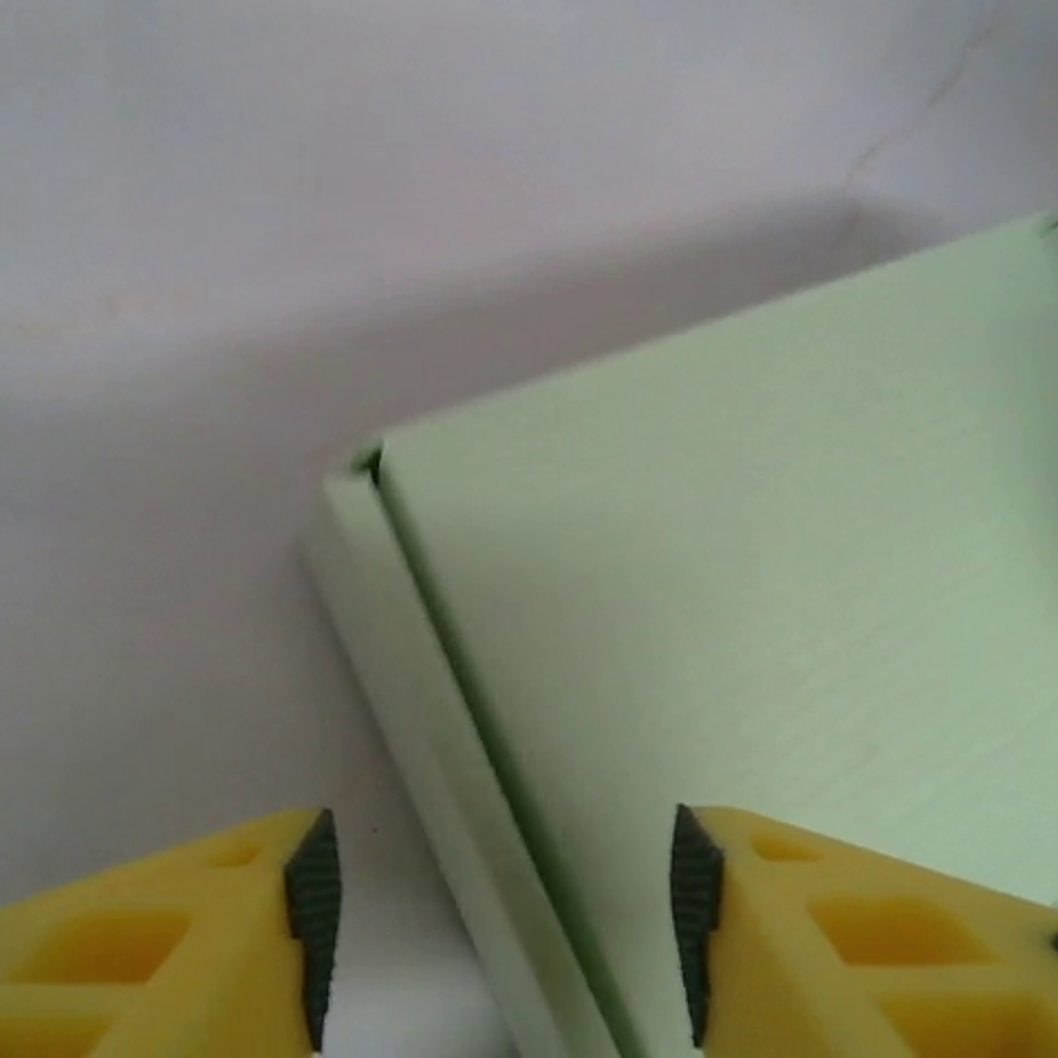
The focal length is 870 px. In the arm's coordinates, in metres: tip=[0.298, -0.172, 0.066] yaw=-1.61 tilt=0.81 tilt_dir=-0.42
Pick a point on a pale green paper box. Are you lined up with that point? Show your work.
Pale green paper box: pixel (827, 560)
Going straight down, the gripper lands at: (401, 832)
Error right in the image: about 0.056 m
Error up in the image: about 0.039 m
Image right, in the arm's axes = (cos(yaw), sin(yaw)) = (cos(-1.61), sin(-1.61)) = (-0.039, -0.999)
Image up, in the arm's axes = (-sin(yaw), cos(yaw)) = (0.999, -0.039)
Move = error right * image right + error up * image up = 0.056 * (-0.039, -0.999) + 0.039 * (0.999, -0.039) = (0.037, -0.057) m
New position = tip + move = (0.298, -0.172) + (0.037, -0.057) = (0.335, -0.229) m
Length of the move = sqrt(0.037^2 + (-0.057)^2) = 0.068 m
Lined up (within 0.02 m)? 0.068 >= 0.02, so no
